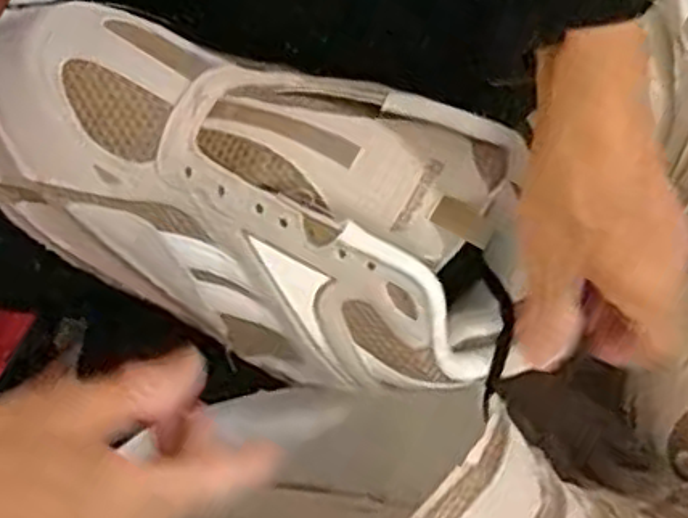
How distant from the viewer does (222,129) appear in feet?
1.202

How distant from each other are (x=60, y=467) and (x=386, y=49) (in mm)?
266

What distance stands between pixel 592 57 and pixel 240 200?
5.60 inches

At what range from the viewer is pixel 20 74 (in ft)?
1.199

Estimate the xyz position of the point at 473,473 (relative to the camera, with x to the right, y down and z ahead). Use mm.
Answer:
(47, 78, 344)

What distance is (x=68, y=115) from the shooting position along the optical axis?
367 millimetres

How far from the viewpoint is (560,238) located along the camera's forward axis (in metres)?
0.339

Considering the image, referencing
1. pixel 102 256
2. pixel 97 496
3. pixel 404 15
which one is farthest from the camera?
pixel 404 15

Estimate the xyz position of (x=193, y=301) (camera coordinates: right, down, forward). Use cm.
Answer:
(-6.4, 1.8, 40.0)

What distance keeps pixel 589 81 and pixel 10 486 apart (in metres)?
0.239

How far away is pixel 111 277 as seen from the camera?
41.0 cm

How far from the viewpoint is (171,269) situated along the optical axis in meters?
0.393

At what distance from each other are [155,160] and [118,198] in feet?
0.079

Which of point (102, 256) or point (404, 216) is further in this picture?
point (102, 256)

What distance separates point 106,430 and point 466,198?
0.162 m

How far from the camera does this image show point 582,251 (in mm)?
338

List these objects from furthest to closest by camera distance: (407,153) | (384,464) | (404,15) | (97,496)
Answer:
(384,464) > (404,15) > (407,153) > (97,496)

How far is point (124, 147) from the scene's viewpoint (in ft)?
1.206

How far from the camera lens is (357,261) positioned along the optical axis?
358 millimetres

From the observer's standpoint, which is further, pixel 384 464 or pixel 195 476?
pixel 384 464

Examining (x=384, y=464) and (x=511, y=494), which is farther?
(x=384, y=464)

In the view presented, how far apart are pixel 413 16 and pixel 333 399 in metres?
0.200

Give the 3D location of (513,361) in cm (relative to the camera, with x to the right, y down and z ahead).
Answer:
(7.1, 4.3, 39.3)
